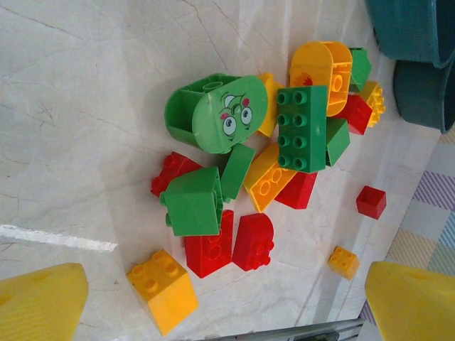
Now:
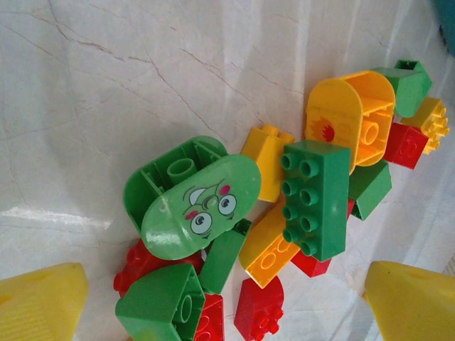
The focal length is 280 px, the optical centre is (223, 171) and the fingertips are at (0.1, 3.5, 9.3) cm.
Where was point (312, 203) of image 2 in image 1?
[302, 125]
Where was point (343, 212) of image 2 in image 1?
[323, 134]
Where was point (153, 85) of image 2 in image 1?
[194, 24]
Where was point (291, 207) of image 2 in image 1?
[284, 135]
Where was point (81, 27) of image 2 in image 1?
out of view
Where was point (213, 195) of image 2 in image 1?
[239, 103]
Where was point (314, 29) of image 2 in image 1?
[295, 8]
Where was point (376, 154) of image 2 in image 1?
[341, 101]
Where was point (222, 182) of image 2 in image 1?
[245, 95]
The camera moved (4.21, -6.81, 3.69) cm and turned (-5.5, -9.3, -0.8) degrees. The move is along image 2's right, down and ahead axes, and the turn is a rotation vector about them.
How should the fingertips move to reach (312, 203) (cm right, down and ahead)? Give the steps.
Same point in image 1: (302, 125)
Lens distortion: small
Without the rotation = (302, 125) rotated by (5.5, 9.3, 0.8) degrees = (357, 94)
Parallax in y = 94 - 203 = -109 px
Pixels from centre = 94 - 171 = -77 px
Depth = (focal length * move down - pixels from centre * move ahead) / parallax = (280 * (-6.81) - (-77) * 3.69) / (-109) = (-1906.8 - (-284.13)) / (-109) = -1622.67 / (-109) = 14.9 cm
Right of the camera = (x - centre x) * depth / focal length = (312 - 223) * 14.9 / 280 = 4.7 cm
Down from the camera = (y - centre y) * depth / focal length = (203 - 171) * 14.9 / 280 = 1.7 cm
Offset = (right, down, depth) - fingertips = (4.7, 1.7, 14.9) - (0.1, 3.5, 9.3) = (4.6, -1.8, 5.6) cm
Would the fingertips close on that exact spot? no
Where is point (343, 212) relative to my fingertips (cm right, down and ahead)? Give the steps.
Same point in image 1: (323, 134)
Lens distortion: small
Without the rotation = (323, 134) rotated by (5.5, 9.3, 0.8) degrees = (381, 104)
Parallax in y = 104 - 212 = -108 px
Pixels from centre = 104 - 171 = -67 px
Depth = (focal length * move down - pixels from centre * move ahead) / parallax = (280 * (-6.81) - (-67) * 3.69) / (-108) = (-1906.8 - (-247.23)) / (-108) = -1659.57 / (-108) = 15.4 cm
Right of the camera = (x - centre x) * depth / focal length = (343 - 223) * 15.4 / 280 = 6.6 cm
Down from the camera = (y - centre y) * depth / focal length = (212 - 171) * 15.4 / 280 = 2.3 cm
Offset = (right, down, depth) - fingertips = (6.6, 2.3, 15.4) - (0.1, 3.5, 9.3) = (6.5, -1.2, 6.1) cm
Would the fingertips close on that exact spot? no
